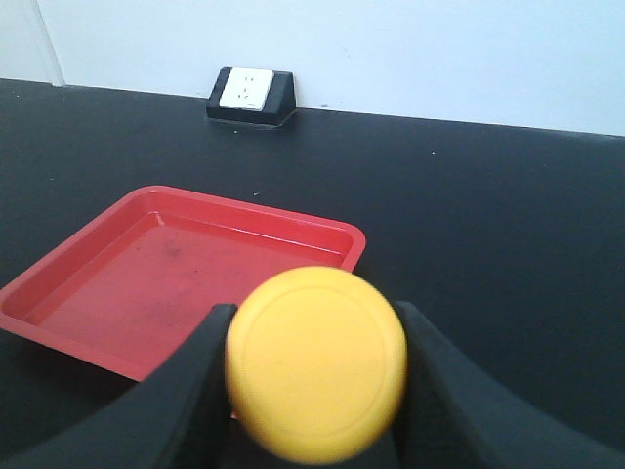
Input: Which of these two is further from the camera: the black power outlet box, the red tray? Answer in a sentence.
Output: In this photo, of the black power outlet box and the red tray, the more distant one is the black power outlet box.
